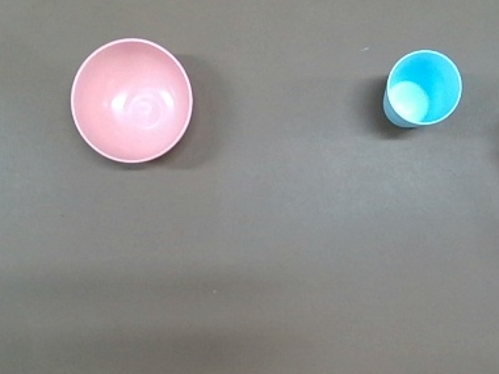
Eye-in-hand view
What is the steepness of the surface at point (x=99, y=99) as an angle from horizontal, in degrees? 42 deg
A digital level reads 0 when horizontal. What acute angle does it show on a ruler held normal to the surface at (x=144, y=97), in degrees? 82 deg
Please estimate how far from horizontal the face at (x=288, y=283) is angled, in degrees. 0 deg
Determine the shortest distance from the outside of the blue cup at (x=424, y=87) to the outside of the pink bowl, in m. 0.213 meters
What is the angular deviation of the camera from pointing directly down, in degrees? 6 deg
